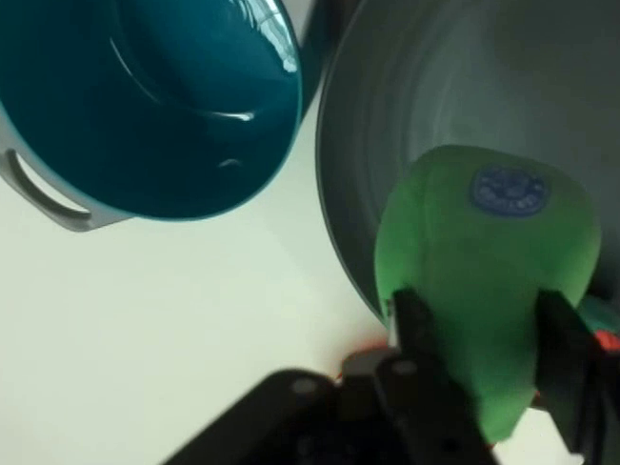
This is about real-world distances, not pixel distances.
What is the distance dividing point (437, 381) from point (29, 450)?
46.8 centimetres

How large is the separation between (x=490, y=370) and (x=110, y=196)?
17.2cm

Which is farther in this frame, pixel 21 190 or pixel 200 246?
pixel 200 246

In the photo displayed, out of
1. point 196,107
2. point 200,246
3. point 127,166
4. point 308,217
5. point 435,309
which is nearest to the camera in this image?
point 435,309

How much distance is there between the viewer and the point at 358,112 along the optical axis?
0.964ft

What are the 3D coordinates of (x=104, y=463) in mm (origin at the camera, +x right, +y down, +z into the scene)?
(-145, 164, 500)

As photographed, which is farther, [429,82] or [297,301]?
[297,301]

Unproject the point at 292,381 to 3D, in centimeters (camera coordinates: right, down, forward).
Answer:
(-0.3, 2.6, 11.9)

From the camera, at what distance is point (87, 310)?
1.394 feet

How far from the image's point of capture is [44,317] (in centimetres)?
43.6

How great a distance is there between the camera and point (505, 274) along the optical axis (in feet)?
0.531

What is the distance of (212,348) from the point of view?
41.8cm

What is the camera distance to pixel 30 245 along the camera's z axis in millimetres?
407

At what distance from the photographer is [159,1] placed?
0.307 metres

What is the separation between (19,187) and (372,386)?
0.646ft

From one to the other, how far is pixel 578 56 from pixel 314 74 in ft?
0.359

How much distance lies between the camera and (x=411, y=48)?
28.5 cm

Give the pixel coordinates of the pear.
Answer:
(485, 247)
